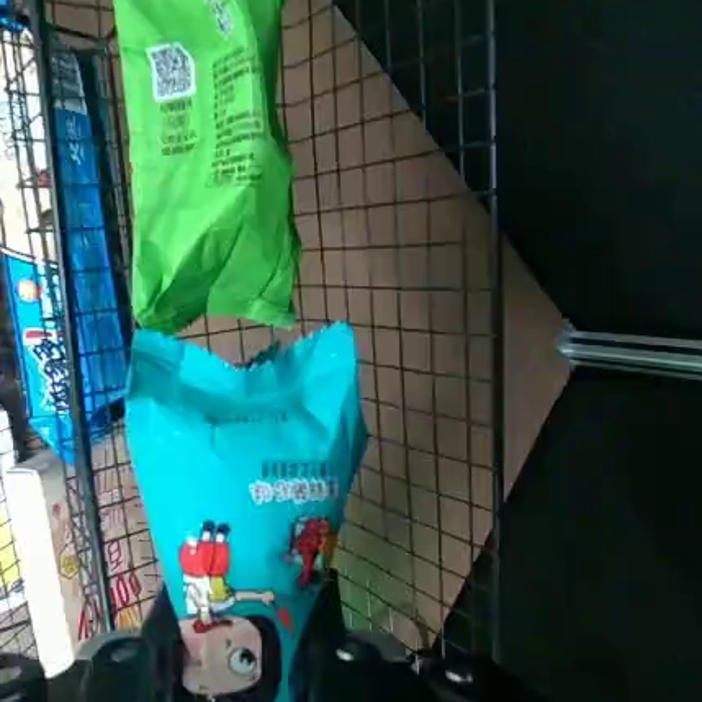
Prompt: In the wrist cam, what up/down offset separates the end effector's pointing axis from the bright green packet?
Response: 4.6 in up.

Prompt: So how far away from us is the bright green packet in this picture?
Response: ~7.0 in.

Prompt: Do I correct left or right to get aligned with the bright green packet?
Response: Left.

